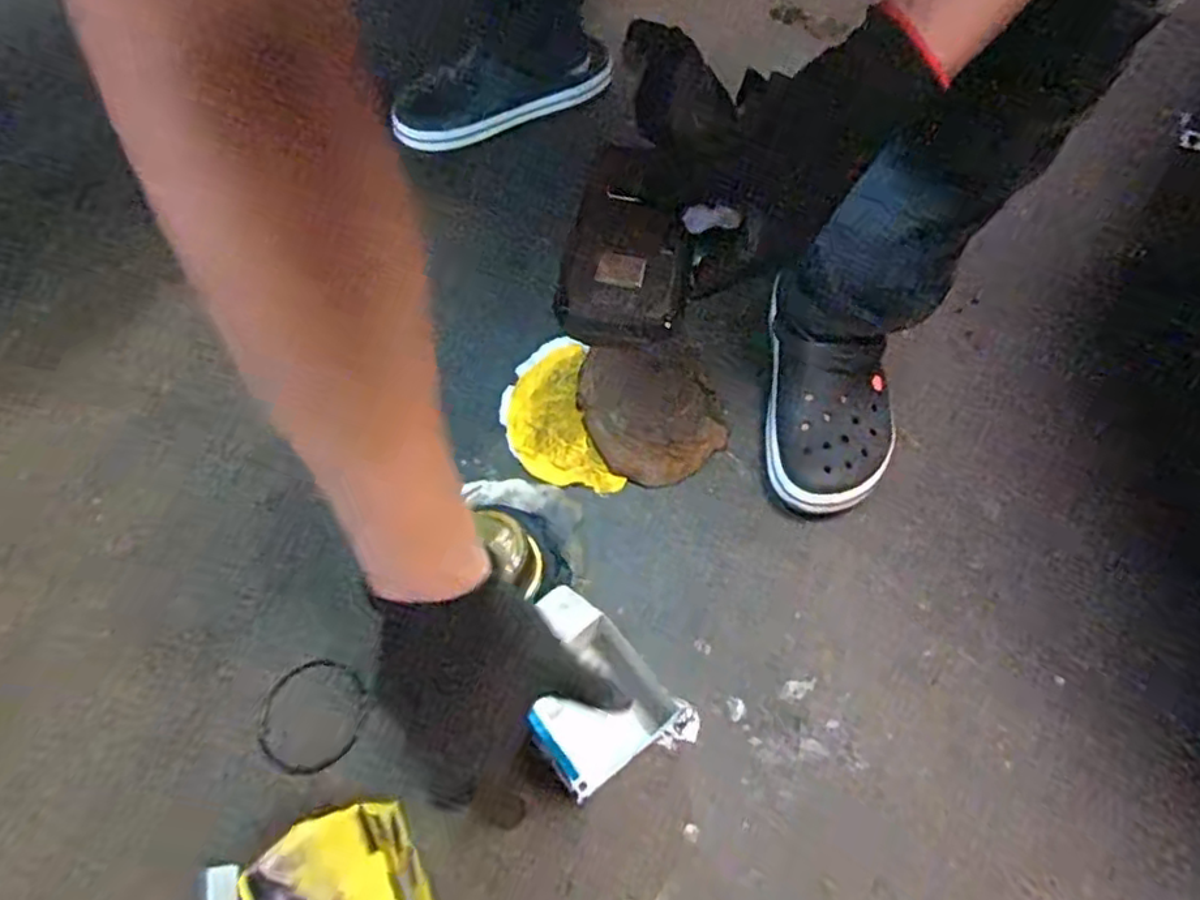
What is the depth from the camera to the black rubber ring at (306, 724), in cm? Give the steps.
Opposite edges: (314, 658), (314, 776)
Physical span across the view ≈ 10.0 cm
Span in the image = 776 - 658 = 118 px
Focal length ≈ 760 px
Depth = focal length · physical span / span in the image = 760 · 10.0 / 118 = 64.4 cm
